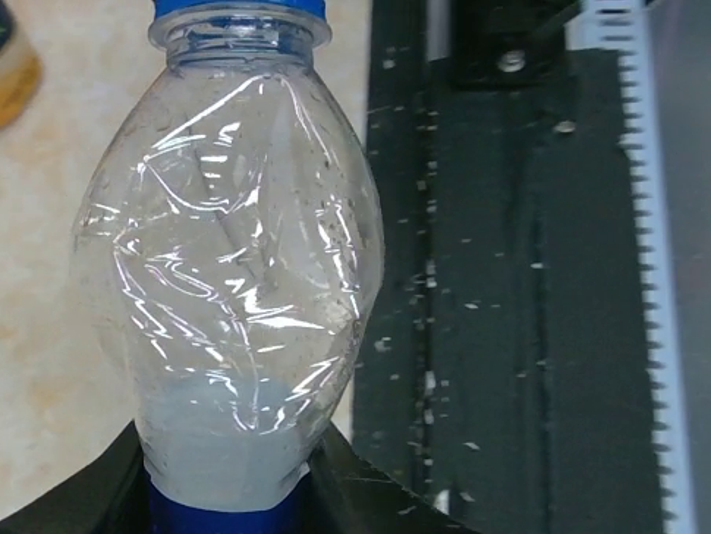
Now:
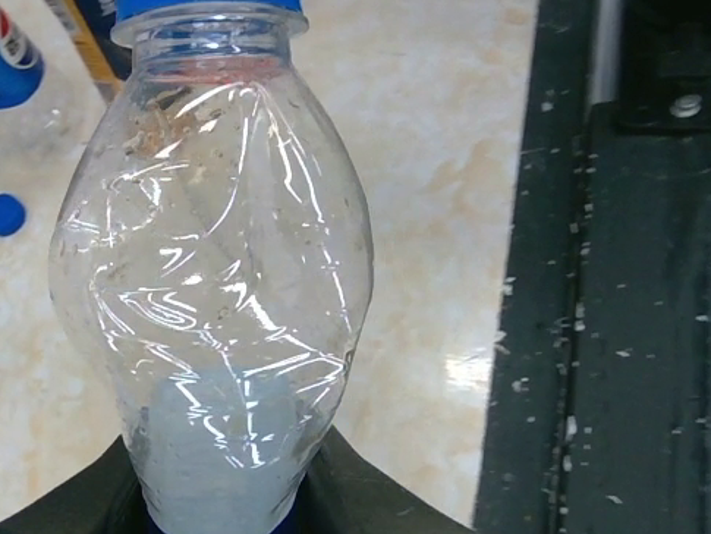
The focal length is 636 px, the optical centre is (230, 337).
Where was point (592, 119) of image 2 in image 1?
[431, 76]
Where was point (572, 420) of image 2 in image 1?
[431, 374]
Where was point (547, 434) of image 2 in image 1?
[410, 389]
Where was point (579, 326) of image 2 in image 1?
[431, 282]
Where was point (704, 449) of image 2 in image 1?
[545, 388]
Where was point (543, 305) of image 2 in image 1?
[398, 264]
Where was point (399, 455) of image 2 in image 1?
hidden
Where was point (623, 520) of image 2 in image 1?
[481, 463]
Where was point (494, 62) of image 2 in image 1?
[335, 20]
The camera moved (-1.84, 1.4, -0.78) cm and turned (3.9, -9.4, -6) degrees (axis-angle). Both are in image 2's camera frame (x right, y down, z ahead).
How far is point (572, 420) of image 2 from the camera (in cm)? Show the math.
Match in image 1: (431, 374)
Lens distortion: small
Without the rotation = (431, 374) rotated by (-3.9, 9.4, 6) degrees = (547, 450)
Shift in y = 450 − 420 = 30 px
Pixels from centre = 450 − 337 = 113 px
Depth = (focal length × move down − pixels from centre × move ahead) / shift = (636 × 1.4 − 113 × (-0.78)) / 30 = (890.4 − (-88.14)) / 30 = 978.54 / 30 = 32.6 cm
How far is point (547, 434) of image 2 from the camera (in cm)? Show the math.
Match in image 1: (410, 389)
Lens distortion: small
Without the rotation = (410, 389) rotated by (-3.9, 9.4, 6) degrees = (522, 463)
Shift in y = 463 − 434 = 29 px
Pixels from centre = 463 − 337 = 126 px
Depth = (focal length × move down − pixels from centre × move ahead) / shift = (636 × 1.4 − 126 × (-0.78)) / 29 = (890.4 − (-98.28)) / 29 = 988.68 / 29 = 34.1 cm
